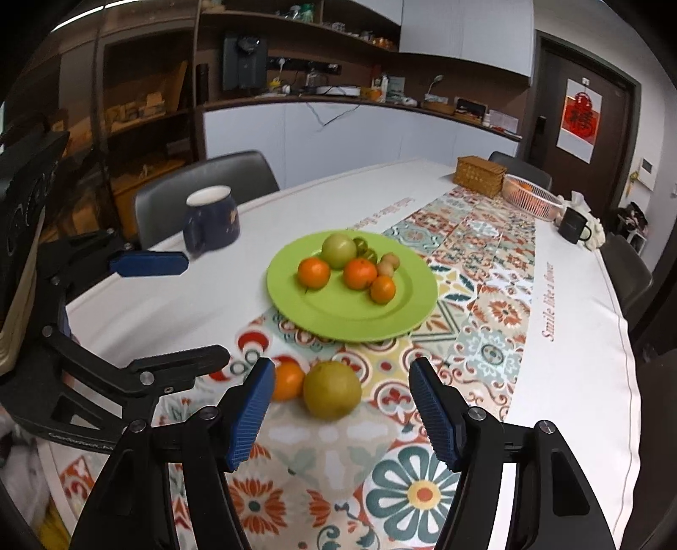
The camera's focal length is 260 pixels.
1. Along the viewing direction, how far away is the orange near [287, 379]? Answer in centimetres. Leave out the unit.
20.8
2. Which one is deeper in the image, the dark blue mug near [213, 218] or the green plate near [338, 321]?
dark blue mug
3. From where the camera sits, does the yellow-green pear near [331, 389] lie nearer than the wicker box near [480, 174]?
Yes.
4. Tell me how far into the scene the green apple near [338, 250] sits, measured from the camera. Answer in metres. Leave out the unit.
0.337
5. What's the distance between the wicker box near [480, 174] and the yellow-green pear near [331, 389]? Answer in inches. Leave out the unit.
32.7
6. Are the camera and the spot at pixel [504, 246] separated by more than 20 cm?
Yes.
